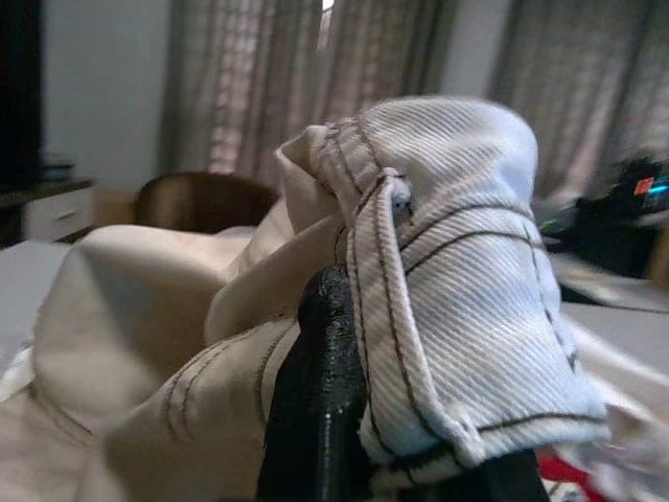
what is distance of the spot at <394, 165> to the camera
Answer:
approximately 8.2 cm
what is distance of the spot at <489, 246> to the camera
Answer:
approximately 6.5 cm
what is distance of the spot at <401, 306> to the camera
Answer:
approximately 6.2 cm
what is distance of the spot at <186, 386> to the camera
Answer:
approximately 11.2 cm
what is distance of the spot at <269, 364> to the camera
Answer:
approximately 9.4 cm
what is distance of the spot at <373, 284> to the camera
Answer:
approximately 6.6 cm
how far between the spot at <186, 386> and the spot at <373, 284>
Answer:
approximately 7.1 cm
